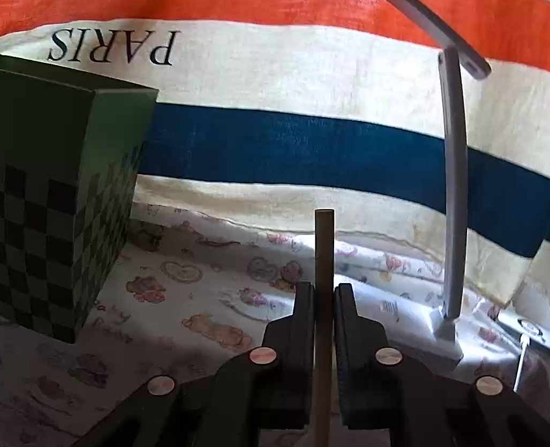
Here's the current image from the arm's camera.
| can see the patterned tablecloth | true |
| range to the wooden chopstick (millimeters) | 121 |
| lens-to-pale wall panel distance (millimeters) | pale wall panel not found |
